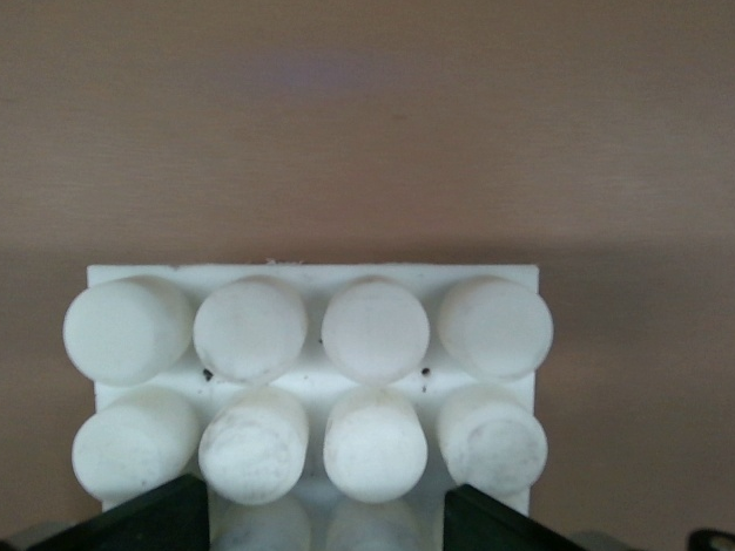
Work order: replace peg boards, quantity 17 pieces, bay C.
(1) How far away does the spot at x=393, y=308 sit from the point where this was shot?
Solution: approximately 9.6 centimetres
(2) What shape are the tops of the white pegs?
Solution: Round, like circles
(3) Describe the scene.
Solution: A white block with rows of rounded white pegs sits on a plain brown surface. Two dark gripper fingers reach in from the bottom edge, close to the pegs. The upper part of the view is empty brown surface.
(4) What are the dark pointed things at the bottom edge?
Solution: Probably the gripper's fingers
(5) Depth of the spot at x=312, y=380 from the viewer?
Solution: approximately 10.9 centimetres
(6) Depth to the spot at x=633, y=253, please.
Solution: approximately 13.5 centimetres
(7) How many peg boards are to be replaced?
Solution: 17 pieces
